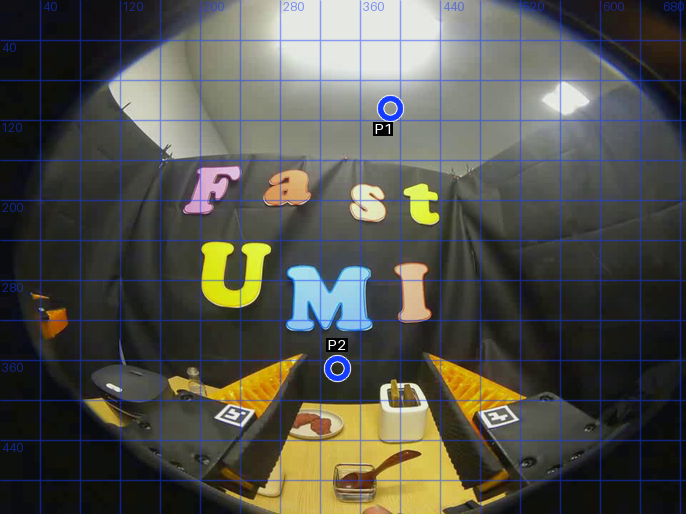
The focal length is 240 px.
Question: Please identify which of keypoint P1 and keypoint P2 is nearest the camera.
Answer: keypoint P2

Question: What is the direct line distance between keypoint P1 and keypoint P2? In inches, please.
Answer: about 108.8 inches

